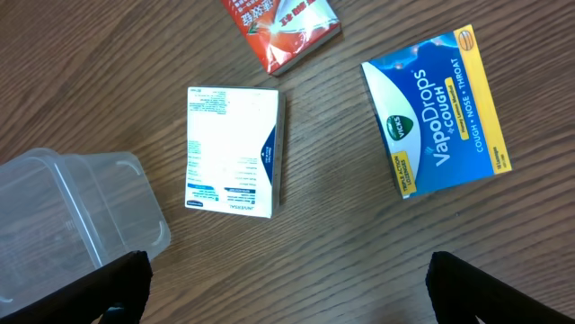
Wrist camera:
Determine the lateral and vertical displacement of the end effector required to align it with the box at pixel (436, 115) in the end effector's frame. Roughly is fine. Use a full sentence. -> Move 113 mm right and 11 mm up to align with the box at pixel (436, 115).
How far ahead, along the approach direction, is the red packet from the gripper fingers? Roughly is fine. Tell me briefly. -> 184 mm from the fingertips.
Forward distance along the approach axis, fingertips to the box at pixel (436, 115)? Roughly is fine. Tell me briefly. -> Still 142 mm.
